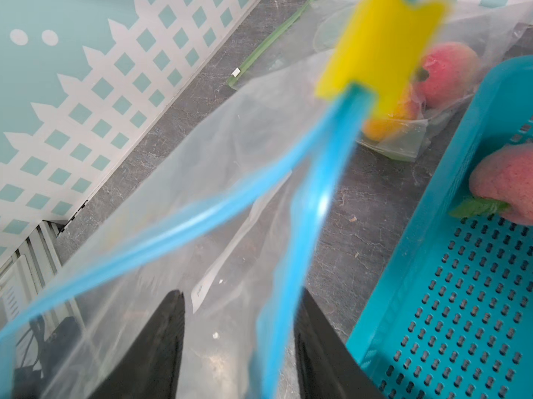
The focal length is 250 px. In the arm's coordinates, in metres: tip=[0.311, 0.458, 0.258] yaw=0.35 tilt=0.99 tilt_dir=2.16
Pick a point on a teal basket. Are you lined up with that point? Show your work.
Teal basket: at (488, 299)
Where the gripper would land if lowered vertically: (308, 311)
Error right in the image ≈ 0.172 m
Error up in the image ≈ 0.012 m
Image right, in the arm's axes = (cos(yaw), sin(yaw)) = (cos(0.35), sin(0.35)) = (0.939, 0.343)
Image up, in the arm's axes = (-sin(yaw), cos(yaw)) = (-0.343, 0.939)
Move = error right · image right + error up · image up = 0.172 · (0.939, 0.343) + 0.012 · (-0.343, 0.939) = (0.157, 0.070) m
New position = tip + move = (0.311, 0.458) + (0.157, 0.070) = (0.468, 0.528) m
Distance to move = √(0.157² + 0.070²) = 0.172 m
Lined up (within 0.02 m)? 0.172 ≥ 0.02, so no
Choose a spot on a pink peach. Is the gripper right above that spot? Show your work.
Pink peach: at (529, 184)
Where the gripper would land if lowered vertically: (308, 311)
Error right in the image ≈ 0.205 m
Error up in the image ≈ 0.092 m
Image right, in the arm's axes = (cos(yaw), sin(yaw)) = (cos(0.35), sin(0.35)) = (0.939, 0.343)
Image up, in the arm's axes = (-sin(yaw), cos(yaw)) = (-0.343, 0.939)
Move = error right · image right + error up · image up = 0.205 · (0.939, 0.343) + 0.092 · (-0.343, 0.939) = (0.161, 0.157) m
New position = tip + move = (0.311, 0.458) + (0.161, 0.157) = (0.472, 0.615) m
Distance to move = √(0.161² + 0.157²) = 0.225 m
Lined up (within 0.02 m)? 0.225 ≥ 0.02, so no
